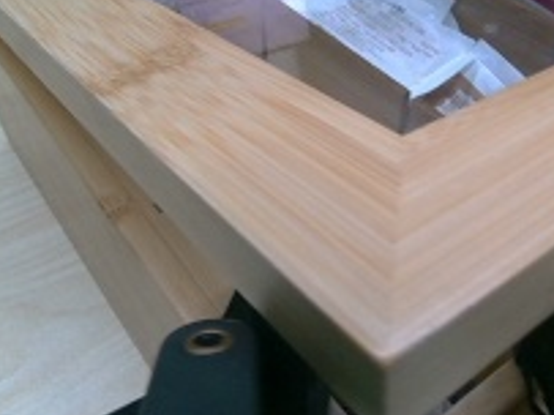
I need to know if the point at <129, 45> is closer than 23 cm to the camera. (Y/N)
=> Y
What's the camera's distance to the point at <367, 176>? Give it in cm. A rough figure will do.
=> Approximately 7 cm
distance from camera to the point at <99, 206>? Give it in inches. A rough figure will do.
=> Approximately 5 in
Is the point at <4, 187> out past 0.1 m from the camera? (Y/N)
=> Y
